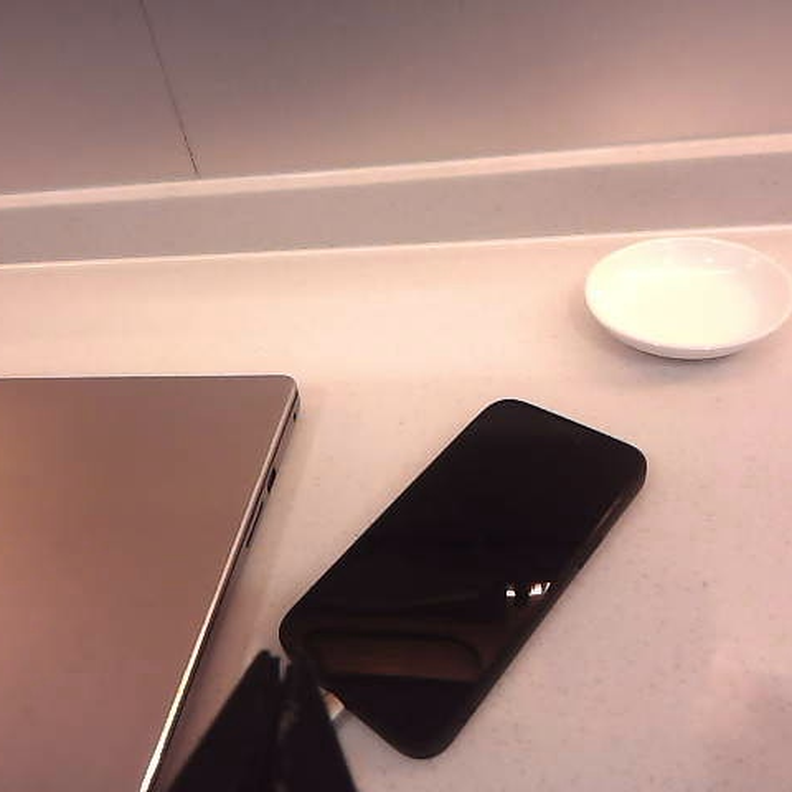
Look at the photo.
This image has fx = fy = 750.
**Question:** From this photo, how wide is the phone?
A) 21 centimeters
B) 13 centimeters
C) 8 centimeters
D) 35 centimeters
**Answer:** C)

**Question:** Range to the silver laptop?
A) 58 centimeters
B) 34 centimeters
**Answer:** B)

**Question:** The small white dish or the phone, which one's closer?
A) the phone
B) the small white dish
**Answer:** A)

